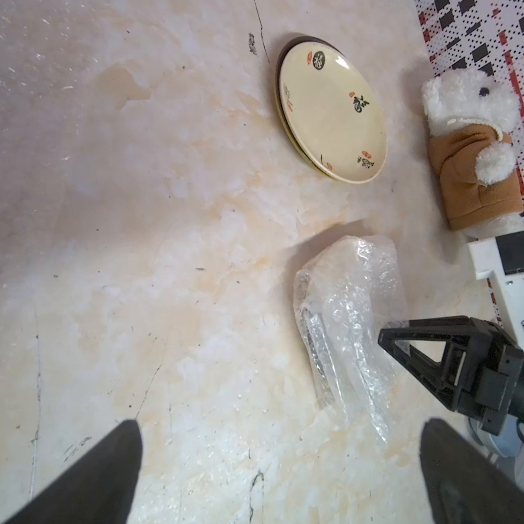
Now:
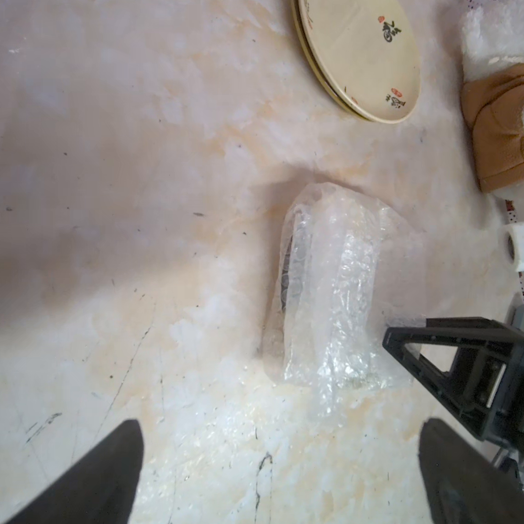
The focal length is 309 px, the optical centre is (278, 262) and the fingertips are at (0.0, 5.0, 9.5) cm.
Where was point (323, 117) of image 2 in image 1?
[304, 180]
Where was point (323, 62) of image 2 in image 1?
[300, 138]
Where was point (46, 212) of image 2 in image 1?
[82, 275]
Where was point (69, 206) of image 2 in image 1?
[100, 270]
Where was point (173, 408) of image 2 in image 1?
[179, 432]
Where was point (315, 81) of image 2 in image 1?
[295, 152]
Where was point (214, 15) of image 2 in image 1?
[212, 108]
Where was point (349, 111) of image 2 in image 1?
[325, 174]
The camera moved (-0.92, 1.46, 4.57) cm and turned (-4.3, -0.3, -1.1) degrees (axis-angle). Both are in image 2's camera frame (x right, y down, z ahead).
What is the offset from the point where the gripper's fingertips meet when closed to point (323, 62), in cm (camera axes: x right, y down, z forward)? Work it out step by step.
Match in image 1: (300, 138)
Lens distortion: small
Without the rotation = (300, 138) rotated by (4.3, 0.3, 1.1) degrees = (305, 111)
Disparity in y = 111 − 62 = 49 px
Pixels from centre = 111 − 262 = -151 px
Depth = (focal length × move down − pixels from centre × move ahead) ÷ disparity = (309 × 1.46 − (-151) × 4.57) ÷ 49 = (451.14 − (-690.07)) ÷ 49 = 1141.21 ÷ 49 = 23.3 cm
Right of the camera ≈ 3.3 cm
Down from the camera ≈ -14.1 cm
From the fingertips = (right, down, depth) − fingertips = (3.3, -14.1, 23.3) − (0.0, 5.0, 9.5) = (3.3, -19.1, 13.8) cm
Between the fingers? no
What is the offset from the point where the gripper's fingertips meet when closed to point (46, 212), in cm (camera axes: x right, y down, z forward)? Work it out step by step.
Match in image 1: (82, 275)
Lens distortion: small
Without the rotation = (82, 275) rotated by (4.3, 0.3, 1.1) degrees = (84, 248)
Disparity in x = 84 − 46 = 38 px
Pixels from centre = 84 − 278 = -194 px
Depth = (focal length × move right − pixels from centre × move ahead) ÷ disparity = (309 × (-0.92) − (-194) × 4.57) ÷ 38 = (-284.28 − (-886.58)) ÷ 38 = 602.3 ÷ 38 = 15.8 cm
Right of the camera ≈ -11.9 cm
Down from the camera ≈ -2.4 cm
From the fingertips = (right, down, depth) − fingertips = (-11.9, -2.4, 15.8) − (0.0, 5.0, 9.5) = (-11.9, -7.4, 6.3) cm
Between the fingers? no
